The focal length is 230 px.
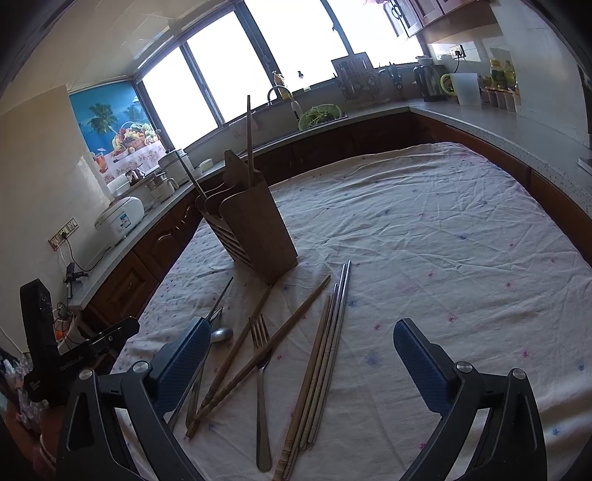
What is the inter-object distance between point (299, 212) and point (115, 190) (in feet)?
5.467

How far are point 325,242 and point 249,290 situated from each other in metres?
0.135

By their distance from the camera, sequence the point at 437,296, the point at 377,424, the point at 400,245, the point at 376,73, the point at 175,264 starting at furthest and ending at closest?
the point at 376,73 → the point at 175,264 → the point at 400,245 → the point at 437,296 → the point at 377,424

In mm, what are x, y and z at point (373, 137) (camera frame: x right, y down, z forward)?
(392, -635, 1080)

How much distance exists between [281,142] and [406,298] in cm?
119.3

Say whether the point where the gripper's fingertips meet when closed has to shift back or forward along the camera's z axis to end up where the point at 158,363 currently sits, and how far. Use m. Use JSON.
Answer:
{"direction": "back", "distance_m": 0.060}

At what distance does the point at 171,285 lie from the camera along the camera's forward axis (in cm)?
44.3

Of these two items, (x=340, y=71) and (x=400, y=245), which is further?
(x=340, y=71)

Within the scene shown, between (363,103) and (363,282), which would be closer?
(363,282)

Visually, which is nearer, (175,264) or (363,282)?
(363,282)

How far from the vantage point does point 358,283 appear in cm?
26.1

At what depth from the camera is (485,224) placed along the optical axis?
0.236 meters

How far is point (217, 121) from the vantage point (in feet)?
5.876

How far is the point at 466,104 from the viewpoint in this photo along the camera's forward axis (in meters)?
0.598

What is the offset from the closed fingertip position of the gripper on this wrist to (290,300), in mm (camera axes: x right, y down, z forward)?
(-14, 22, 153)

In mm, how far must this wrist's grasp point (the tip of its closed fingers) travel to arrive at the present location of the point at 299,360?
108

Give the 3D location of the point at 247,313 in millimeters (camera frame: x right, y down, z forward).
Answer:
(-71, 80, 292)

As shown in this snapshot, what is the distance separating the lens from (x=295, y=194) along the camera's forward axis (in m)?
0.541

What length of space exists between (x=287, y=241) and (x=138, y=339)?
13.71 inches

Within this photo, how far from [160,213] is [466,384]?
1368 millimetres

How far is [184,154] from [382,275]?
1920 mm

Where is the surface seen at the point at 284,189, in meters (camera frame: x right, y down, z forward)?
(-0.043, -0.168, 0.581)

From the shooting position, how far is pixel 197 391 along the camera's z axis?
21.5cm

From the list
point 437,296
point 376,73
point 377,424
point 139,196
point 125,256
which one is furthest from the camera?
point 139,196

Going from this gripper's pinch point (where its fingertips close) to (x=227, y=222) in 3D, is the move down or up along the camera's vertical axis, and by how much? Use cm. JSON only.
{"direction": "up", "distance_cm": 7.4}

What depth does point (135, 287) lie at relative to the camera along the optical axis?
889 millimetres

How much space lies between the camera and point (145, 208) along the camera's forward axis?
4.489 feet
